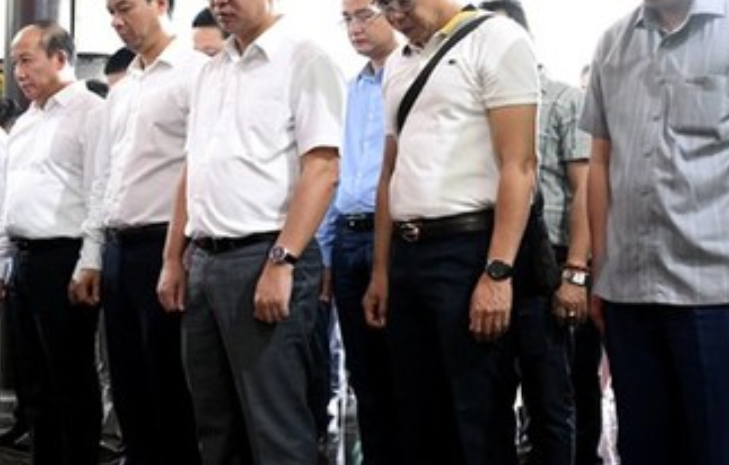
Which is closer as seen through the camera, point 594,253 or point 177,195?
point 594,253

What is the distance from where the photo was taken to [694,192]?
1.93 meters

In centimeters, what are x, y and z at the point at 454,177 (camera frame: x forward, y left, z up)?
(213, -17, 10)

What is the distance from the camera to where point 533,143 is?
2.10 metres

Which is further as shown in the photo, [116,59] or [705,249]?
[116,59]

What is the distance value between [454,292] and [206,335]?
2.05 ft

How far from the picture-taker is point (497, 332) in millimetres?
2060

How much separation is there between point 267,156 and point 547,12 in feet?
18.9

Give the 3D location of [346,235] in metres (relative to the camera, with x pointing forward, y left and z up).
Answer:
(3.17, 0.05, -0.01)

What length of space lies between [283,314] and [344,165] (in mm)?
1049

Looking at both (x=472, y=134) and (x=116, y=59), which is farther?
(x=116, y=59)

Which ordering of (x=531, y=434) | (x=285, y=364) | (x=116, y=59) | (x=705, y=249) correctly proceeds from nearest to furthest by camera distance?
(x=705, y=249)
(x=285, y=364)
(x=531, y=434)
(x=116, y=59)

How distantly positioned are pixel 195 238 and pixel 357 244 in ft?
2.51

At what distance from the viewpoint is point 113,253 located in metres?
2.80

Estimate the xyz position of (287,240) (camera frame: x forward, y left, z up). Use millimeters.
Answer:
(2313, 158, -16)

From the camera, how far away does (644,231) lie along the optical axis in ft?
6.48

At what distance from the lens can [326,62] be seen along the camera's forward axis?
2397mm

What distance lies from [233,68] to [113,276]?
0.66 metres

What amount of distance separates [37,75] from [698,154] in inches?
78.0

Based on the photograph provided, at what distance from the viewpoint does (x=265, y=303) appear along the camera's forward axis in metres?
2.31

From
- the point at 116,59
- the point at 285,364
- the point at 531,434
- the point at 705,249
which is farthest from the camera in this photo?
the point at 116,59

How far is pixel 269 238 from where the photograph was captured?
2392 millimetres

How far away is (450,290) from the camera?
211 centimetres
